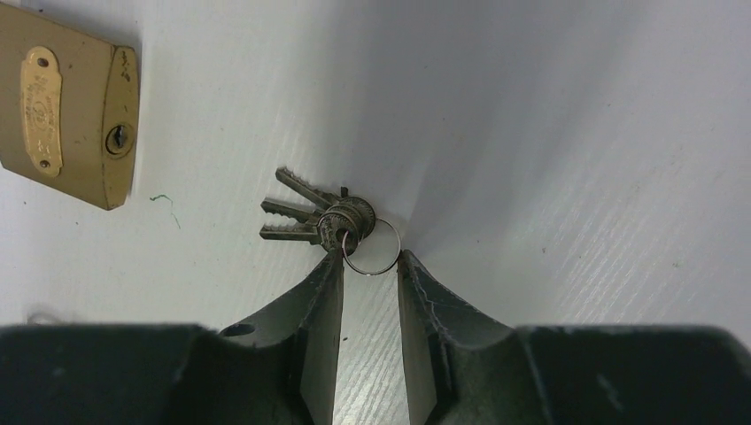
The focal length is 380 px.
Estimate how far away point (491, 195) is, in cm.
13.8
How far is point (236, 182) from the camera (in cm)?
15.6
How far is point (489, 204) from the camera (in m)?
0.14
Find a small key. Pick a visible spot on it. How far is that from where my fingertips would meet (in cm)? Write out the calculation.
Where the fingertips would meet: at (369, 257), depth ≈ 15.0 cm
Small key: at (343, 214), depth ≈ 14.4 cm
Forward = object depth − fingertip depth = 14.4 − 15.0 = -0.6 cm
Right of the fingertips ≈ -1.0 cm
Down from the fingertips ≈ -1.6 cm
Distance = √(forward² + right² + down²) = √((-0.6)² + (-1.0)² + (-1.6)²) = 2.0 cm
